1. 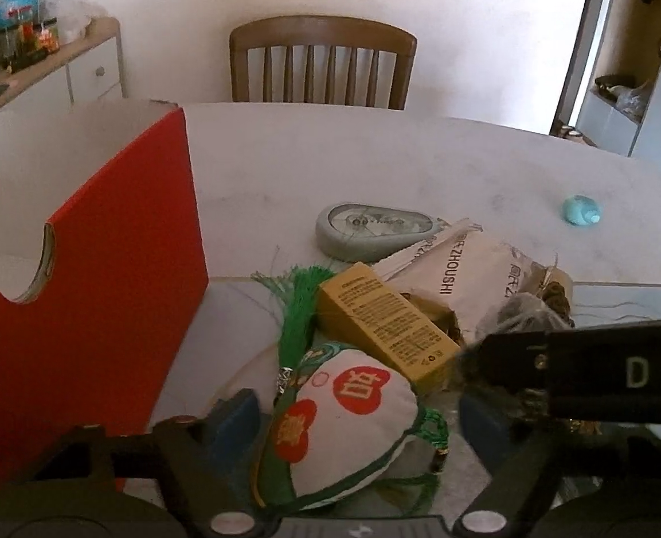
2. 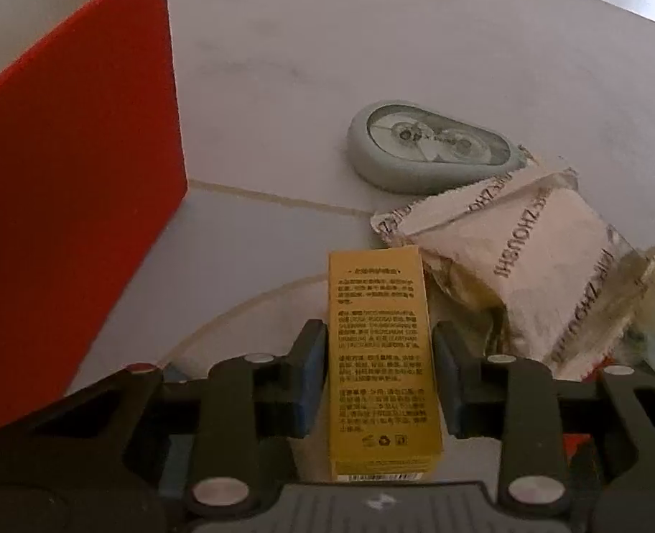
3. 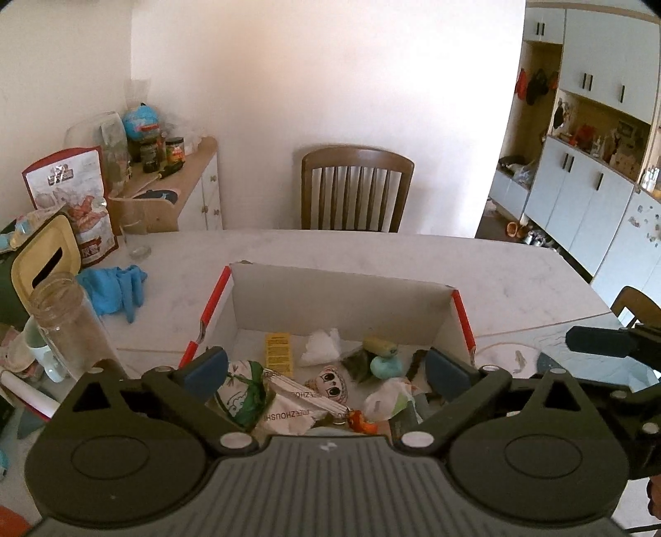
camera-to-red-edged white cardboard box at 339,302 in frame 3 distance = 35 centimeters
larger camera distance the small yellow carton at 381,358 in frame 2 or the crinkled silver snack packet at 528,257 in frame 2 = The crinkled silver snack packet
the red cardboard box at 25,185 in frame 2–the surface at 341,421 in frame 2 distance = 9 centimeters
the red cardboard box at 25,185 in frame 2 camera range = 11 centimeters
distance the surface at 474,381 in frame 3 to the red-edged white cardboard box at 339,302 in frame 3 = 27 centimeters
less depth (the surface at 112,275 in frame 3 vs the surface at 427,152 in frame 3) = The surface at 112,275 in frame 3
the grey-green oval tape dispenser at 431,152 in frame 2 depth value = 22 centimeters
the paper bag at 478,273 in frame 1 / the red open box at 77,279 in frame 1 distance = 17 centimeters
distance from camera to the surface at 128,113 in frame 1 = 17 centimeters
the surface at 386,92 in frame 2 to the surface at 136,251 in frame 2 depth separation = 7 centimeters
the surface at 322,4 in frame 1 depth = 86 centimeters
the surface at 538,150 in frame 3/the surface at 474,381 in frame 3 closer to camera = The surface at 474,381 in frame 3
